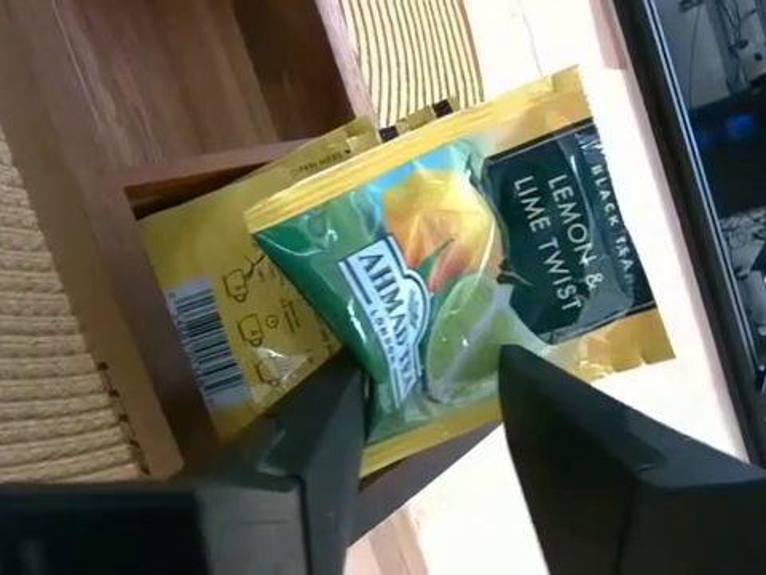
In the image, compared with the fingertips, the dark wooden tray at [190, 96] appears higher.
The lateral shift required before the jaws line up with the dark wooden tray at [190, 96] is 0.072 meters left.
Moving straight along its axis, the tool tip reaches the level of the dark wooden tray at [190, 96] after 0.070 meters.
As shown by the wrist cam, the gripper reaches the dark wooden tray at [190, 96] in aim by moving up.
